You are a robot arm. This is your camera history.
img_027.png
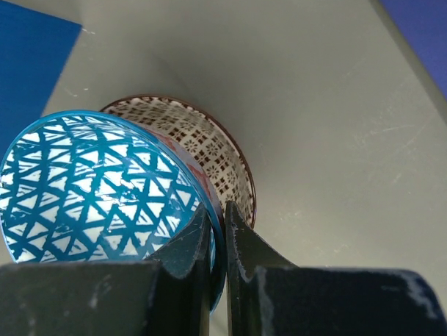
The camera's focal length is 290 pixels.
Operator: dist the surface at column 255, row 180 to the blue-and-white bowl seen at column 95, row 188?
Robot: ~4.2in
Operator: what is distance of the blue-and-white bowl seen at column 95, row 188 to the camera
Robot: ~6.5in
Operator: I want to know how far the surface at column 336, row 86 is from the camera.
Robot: ~7.2in
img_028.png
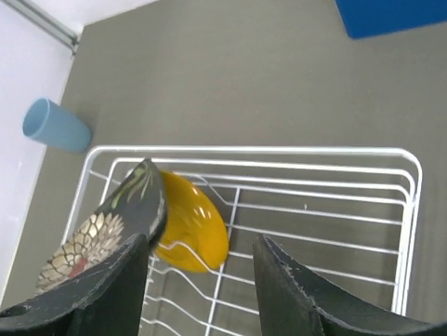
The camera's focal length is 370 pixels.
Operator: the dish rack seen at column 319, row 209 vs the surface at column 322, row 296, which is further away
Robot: The dish rack seen at column 319, row 209
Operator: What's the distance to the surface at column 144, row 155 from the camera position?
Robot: ~23.8in
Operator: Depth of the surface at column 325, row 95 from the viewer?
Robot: ~18.5in
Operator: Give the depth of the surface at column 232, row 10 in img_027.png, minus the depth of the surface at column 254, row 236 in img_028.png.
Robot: -10.5in
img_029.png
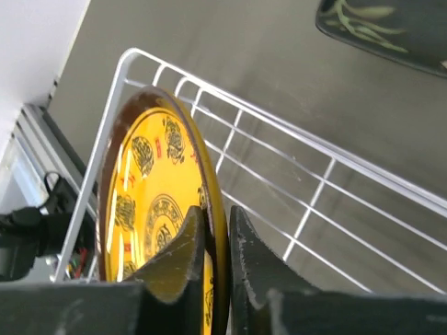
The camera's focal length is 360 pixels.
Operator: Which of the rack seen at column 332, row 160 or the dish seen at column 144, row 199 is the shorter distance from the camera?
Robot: The dish
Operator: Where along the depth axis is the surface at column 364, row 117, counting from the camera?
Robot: ~12.1in
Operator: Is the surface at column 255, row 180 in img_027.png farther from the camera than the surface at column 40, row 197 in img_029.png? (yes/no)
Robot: No
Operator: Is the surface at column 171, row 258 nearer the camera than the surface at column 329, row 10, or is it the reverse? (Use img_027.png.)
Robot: The surface at column 171, row 258
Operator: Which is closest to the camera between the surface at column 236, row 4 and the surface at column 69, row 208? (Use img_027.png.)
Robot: The surface at column 69, row 208
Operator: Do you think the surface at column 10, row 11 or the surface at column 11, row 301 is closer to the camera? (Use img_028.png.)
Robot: The surface at column 11, row 301
